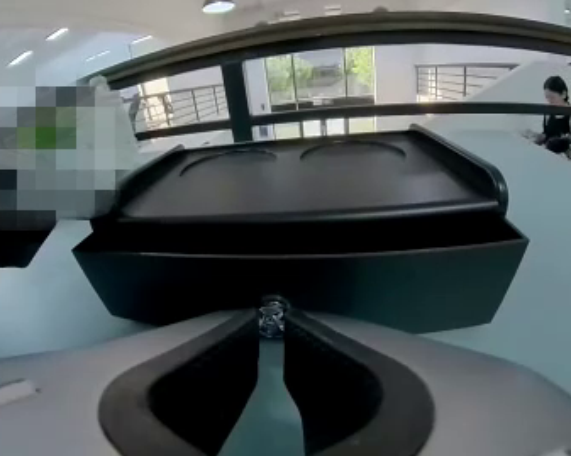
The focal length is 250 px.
> Which of these is closer to the viewer: the point at <458, 109> or the lid at <299, 187>? Use a full sentence.
Between the point at <458, 109> and the lid at <299, 187>, the lens is nearest to the lid at <299, 187>.
> Which of these is closer to the viewer: the point at <297, 27> or the point at <370, 211>? Use a full sentence.
Between the point at <297, 27> and the point at <370, 211>, the lens is nearest to the point at <370, 211>.
> Which of these is closer to the viewer: the point at <404, 51> or the point at <378, 21>? Use a full sentence.
Between the point at <404, 51> and the point at <378, 21>, the lens is nearest to the point at <378, 21>.
> Which of these is closer to the viewer: the point at <393, 192> or the point at <365, 138>? Use a full sentence.
Between the point at <393, 192> and the point at <365, 138>, the lens is nearest to the point at <393, 192>.
> Estimate how far the lid at <299, 187> lies from the point at <378, 21> in the physical scene. Use centimetres. Use a full sentence.
Measured point to point, the point at <378, 21> and the lid at <299, 187> are 59.8 cm apart.
